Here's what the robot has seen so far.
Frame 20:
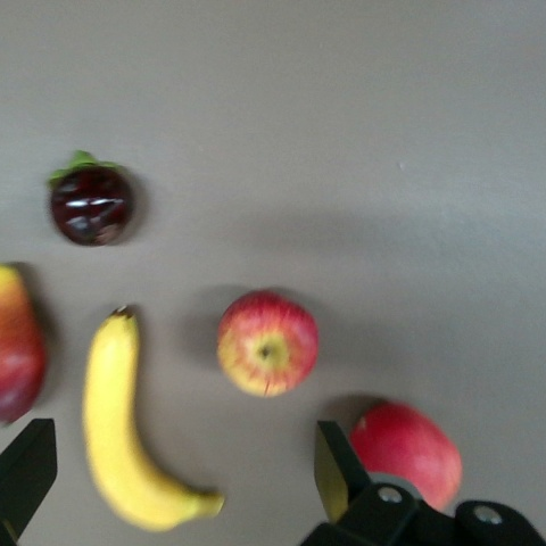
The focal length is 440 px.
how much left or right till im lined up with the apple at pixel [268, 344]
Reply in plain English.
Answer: For the fingers to line up with the apple at pixel [268, 344], the hand should shift 4.7 centimetres right.
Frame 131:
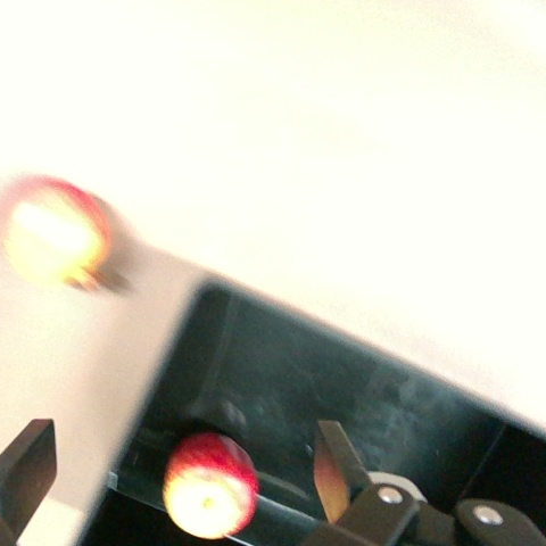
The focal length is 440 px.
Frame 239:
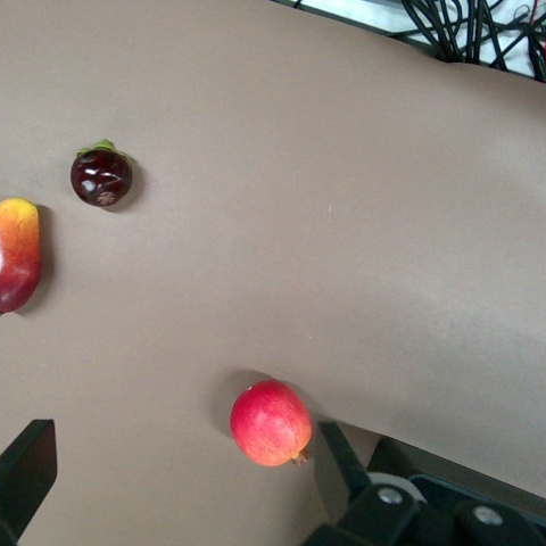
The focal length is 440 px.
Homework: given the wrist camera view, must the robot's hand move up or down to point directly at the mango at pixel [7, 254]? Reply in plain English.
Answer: In image space, the end effector points at the mango at pixel [7, 254] after moving up.
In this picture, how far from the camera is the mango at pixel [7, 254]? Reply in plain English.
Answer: The camera is separated from the mango at pixel [7, 254] by 44.1 centimetres.
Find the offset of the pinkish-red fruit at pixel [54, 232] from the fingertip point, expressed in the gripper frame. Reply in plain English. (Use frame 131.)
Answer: Seen from the gripper's frame, the fingertips reach the pinkish-red fruit at pixel [54, 232] by moving 9.7 centimetres left, 8.1 centimetres up and 13.9 centimetres forward.
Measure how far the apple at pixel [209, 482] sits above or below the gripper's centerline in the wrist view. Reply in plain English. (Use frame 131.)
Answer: Aligning the fingers with the apple at pixel [209, 482], as seen in the wrist camera, takes a vertical move of 10.3 centimetres down.
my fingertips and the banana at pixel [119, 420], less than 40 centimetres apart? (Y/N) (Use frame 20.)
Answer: Y
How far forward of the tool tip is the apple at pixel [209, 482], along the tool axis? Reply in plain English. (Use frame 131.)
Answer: The forward distance from the fingertips along the tool axis to the apple at pixel [209, 482] is 15.2 centimetres.
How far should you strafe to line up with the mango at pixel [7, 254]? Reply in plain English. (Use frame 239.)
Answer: The lateral offset of the mango at pixel [7, 254] from the gripper fingertips is 19.7 centimetres left.
